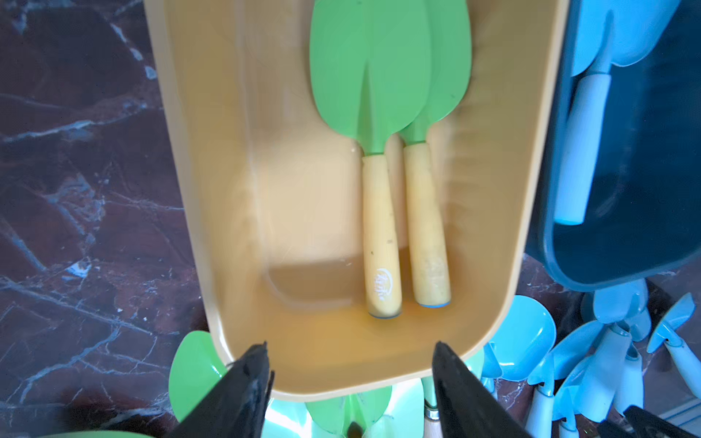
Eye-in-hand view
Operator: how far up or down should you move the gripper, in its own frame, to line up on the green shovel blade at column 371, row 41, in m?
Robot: 0.108m up
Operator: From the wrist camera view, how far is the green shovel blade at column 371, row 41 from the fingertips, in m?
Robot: approximately 0.146m
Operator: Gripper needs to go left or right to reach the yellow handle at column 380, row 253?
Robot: right
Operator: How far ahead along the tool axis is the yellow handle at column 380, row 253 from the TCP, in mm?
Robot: approximately 65mm
